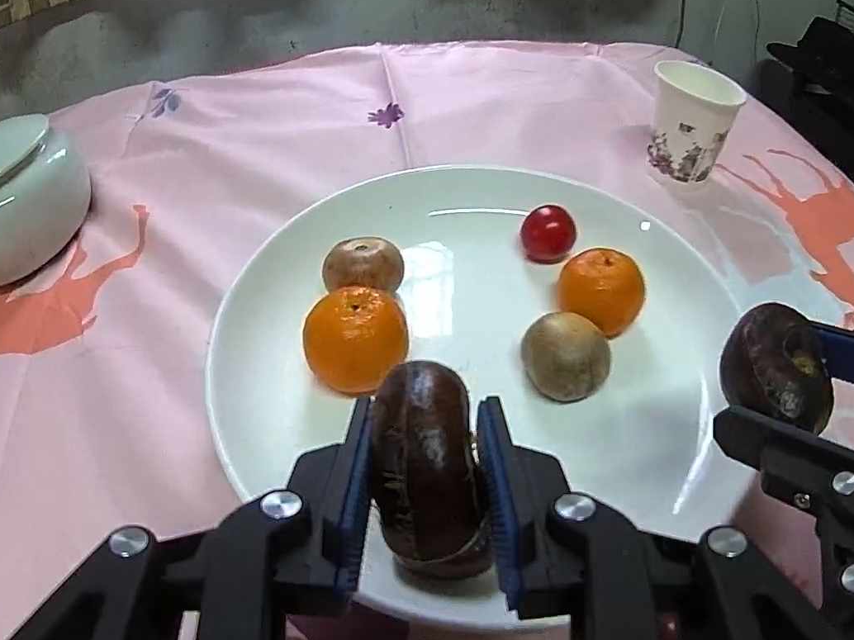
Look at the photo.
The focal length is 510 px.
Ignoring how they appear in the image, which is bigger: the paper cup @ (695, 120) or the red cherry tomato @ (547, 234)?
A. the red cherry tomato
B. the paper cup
B. the paper cup
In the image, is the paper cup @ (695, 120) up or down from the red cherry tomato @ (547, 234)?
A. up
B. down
A. up
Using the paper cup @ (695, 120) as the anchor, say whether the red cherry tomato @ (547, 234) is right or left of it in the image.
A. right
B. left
B. left
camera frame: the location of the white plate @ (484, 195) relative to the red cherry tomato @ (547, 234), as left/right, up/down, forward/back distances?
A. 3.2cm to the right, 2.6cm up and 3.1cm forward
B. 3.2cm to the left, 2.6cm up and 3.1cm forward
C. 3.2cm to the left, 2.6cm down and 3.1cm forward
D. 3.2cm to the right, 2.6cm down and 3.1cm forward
B. 3.2cm to the left, 2.6cm up and 3.1cm forward
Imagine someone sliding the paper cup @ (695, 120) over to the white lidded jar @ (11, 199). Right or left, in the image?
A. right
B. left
B. left
